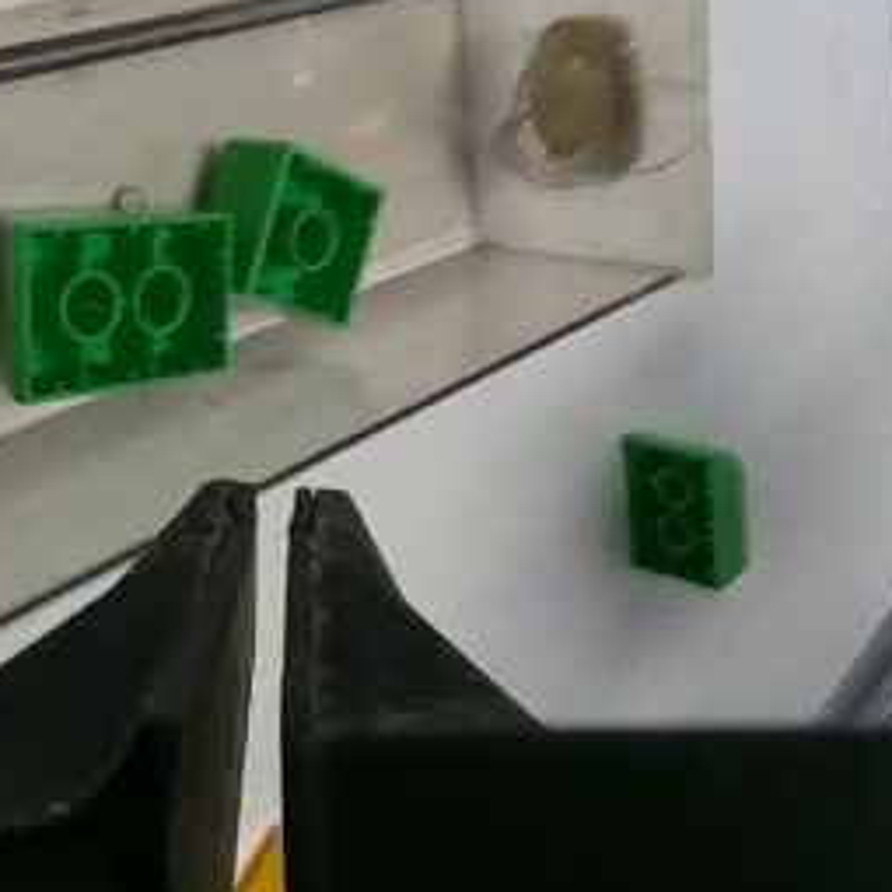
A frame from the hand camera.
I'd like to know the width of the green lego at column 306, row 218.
3.7 cm
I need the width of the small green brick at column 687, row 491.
3.5 cm
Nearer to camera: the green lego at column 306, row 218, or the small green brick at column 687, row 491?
The green lego
